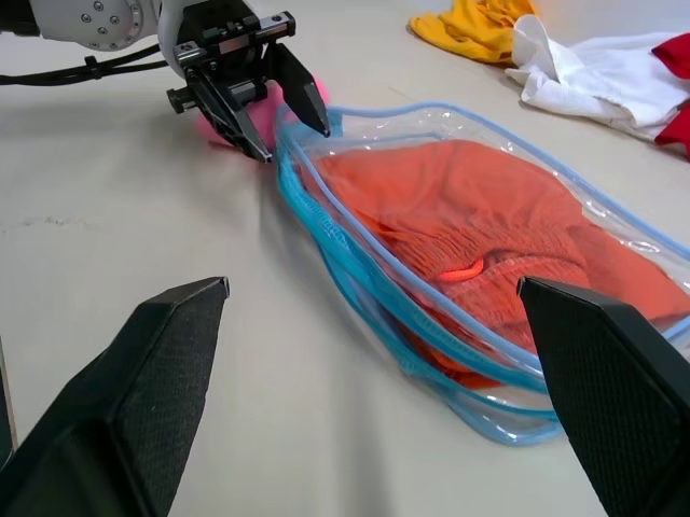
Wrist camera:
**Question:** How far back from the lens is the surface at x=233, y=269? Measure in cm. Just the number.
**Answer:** 25.1

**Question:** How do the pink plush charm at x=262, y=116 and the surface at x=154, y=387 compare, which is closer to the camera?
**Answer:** surface at x=154, y=387

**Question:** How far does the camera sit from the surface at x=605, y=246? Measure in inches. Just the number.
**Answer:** 10.3

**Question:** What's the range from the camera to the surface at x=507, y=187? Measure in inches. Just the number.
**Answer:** 11.5

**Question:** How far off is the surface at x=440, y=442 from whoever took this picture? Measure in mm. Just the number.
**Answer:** 183

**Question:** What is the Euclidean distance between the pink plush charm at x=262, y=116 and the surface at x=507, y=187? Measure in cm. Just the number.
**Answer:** 17.4

